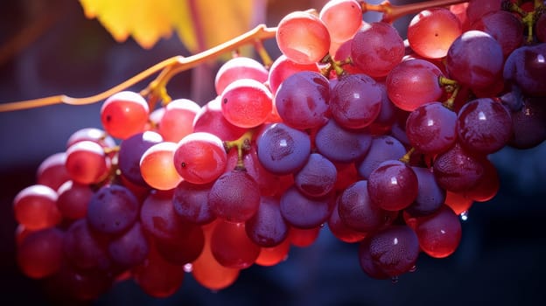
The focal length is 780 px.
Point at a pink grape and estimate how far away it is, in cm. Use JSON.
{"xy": [303, 38], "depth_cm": 26.3}
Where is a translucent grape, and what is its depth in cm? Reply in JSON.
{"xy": [414, 84], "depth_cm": 25.3}
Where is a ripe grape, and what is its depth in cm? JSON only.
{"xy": [475, 59], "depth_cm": 24.3}
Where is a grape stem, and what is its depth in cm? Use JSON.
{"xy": [241, 146], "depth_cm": 27.2}
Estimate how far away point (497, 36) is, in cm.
25.4
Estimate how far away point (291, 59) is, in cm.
27.1
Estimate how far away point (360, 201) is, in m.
0.254
